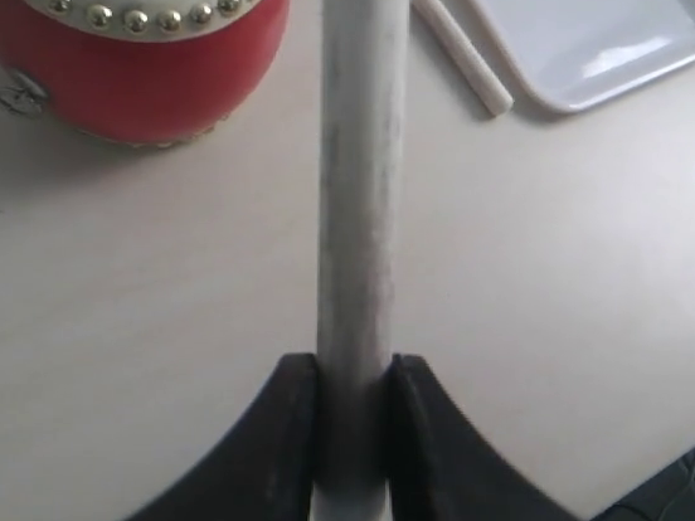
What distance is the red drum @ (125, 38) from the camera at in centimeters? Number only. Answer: 22.8
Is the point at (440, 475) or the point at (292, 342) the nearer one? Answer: point at (440, 475)
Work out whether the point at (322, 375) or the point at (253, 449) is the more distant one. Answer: point at (322, 375)
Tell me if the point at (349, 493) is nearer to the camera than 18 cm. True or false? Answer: true
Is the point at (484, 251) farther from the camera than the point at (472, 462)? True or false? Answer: true
